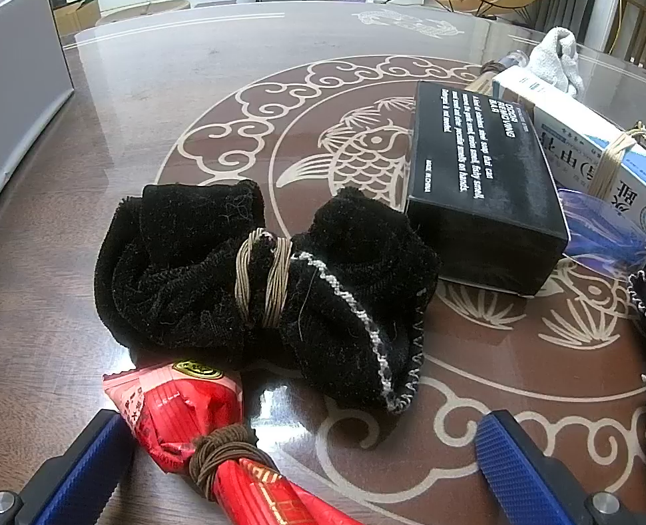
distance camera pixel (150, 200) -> 12.8 cm
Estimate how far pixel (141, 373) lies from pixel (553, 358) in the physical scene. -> 14.4 cm
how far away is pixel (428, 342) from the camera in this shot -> 13.9 cm
